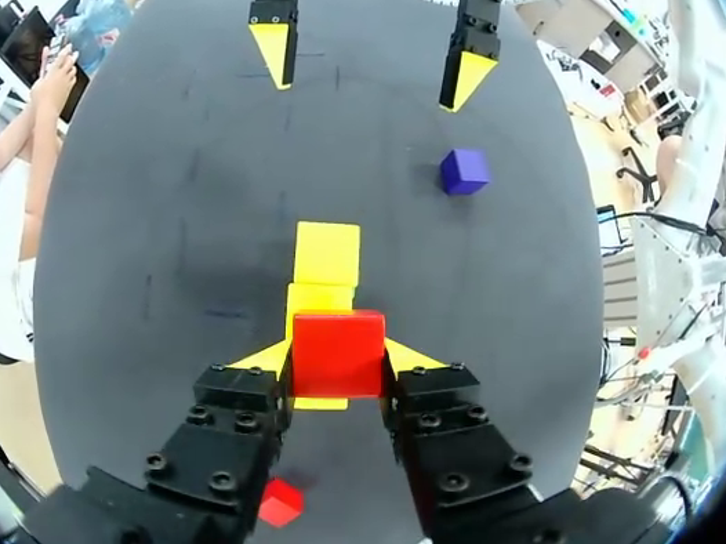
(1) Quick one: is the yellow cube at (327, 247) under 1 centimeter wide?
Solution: no
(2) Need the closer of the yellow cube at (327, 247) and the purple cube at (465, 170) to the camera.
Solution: yellow cube
